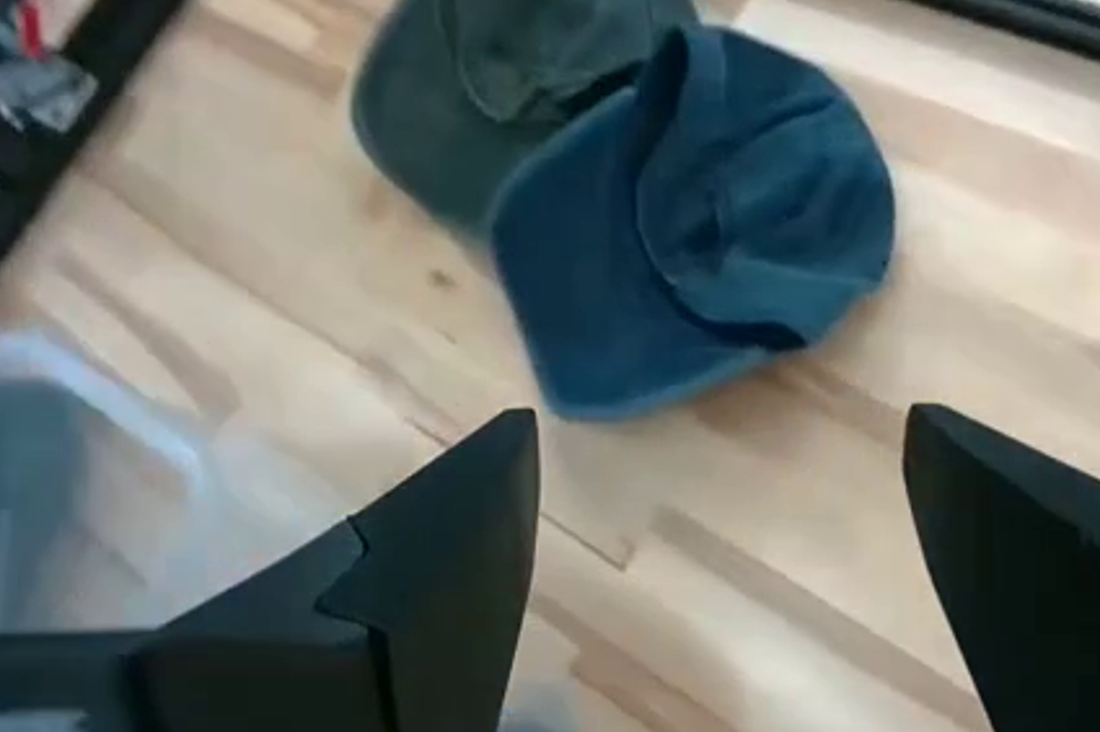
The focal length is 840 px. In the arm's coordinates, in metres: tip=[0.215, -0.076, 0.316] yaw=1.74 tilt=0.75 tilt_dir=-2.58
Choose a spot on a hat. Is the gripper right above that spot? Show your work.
Hat: pixel (694, 221)
Spot straight below the gripper: (914, 554)
Gap right in the image: about -0.102 m
Gap up in the image: about 0.183 m
Image right, in the arm's axes = (cos(yaw), sin(yaw)) = (cos(1.74), sin(1.74)) = (-0.168, 0.986)
Image up, in the arm's axes = (-sin(yaw), cos(yaw)) = (-0.986, -0.168)
Move = gap right * image right + gap up * image up = -0.102 * (-0.168, 0.986) + 0.183 * (-0.986, -0.168) = (-0.163, -0.131) m
Goal = tip + move = (0.215, -0.076) + (-0.163, -0.131) = (0.052, -0.207) m
Distance to move = sqrt((-0.163)^2 + (-0.131)^2) = 0.209 m
Lined up (within 0.02 m)? 0.209 >= 0.02, so no
